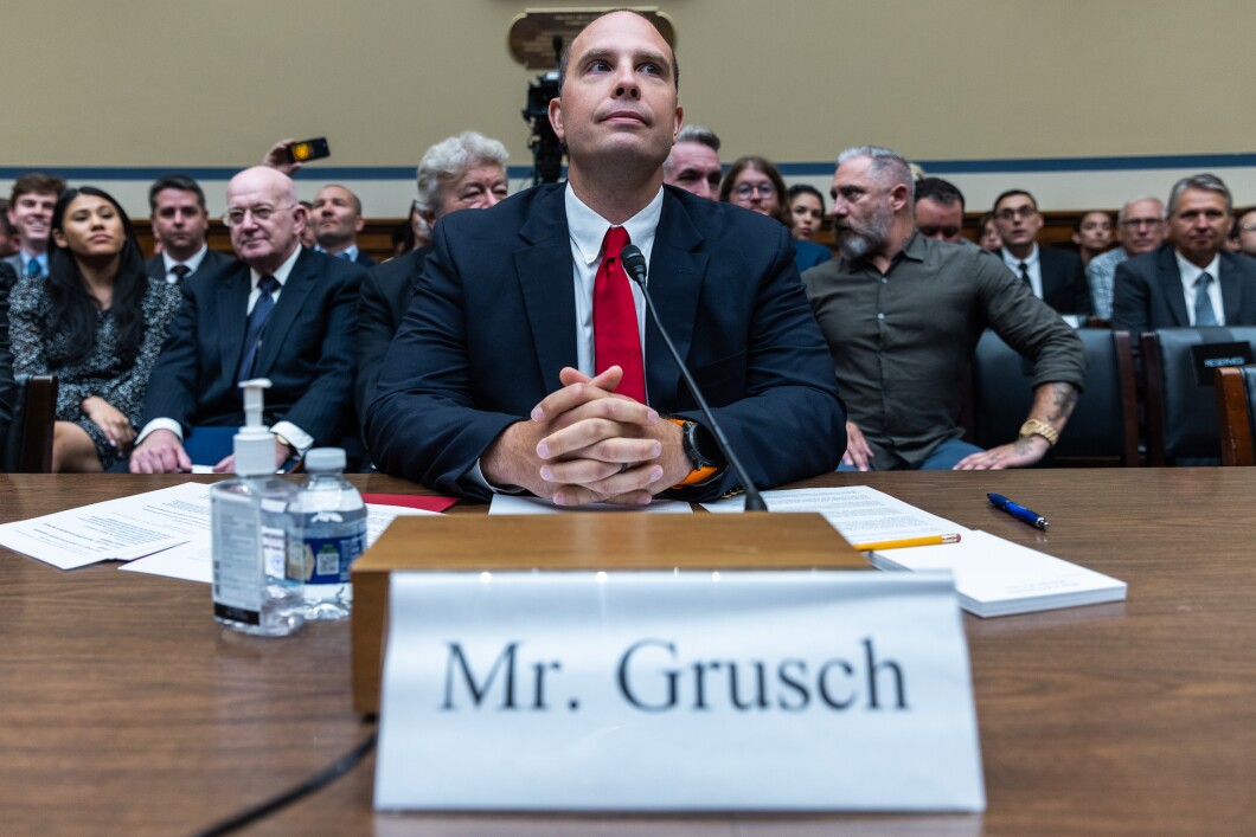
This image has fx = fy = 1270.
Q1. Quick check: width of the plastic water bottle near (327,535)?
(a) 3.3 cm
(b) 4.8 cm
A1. b

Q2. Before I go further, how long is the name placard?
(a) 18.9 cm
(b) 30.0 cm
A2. b

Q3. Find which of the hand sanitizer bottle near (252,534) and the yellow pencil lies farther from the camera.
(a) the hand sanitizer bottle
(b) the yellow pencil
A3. b

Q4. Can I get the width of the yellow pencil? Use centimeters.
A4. 0.7 cm.

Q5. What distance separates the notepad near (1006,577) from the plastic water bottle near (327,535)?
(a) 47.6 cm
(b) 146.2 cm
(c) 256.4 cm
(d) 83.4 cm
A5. a

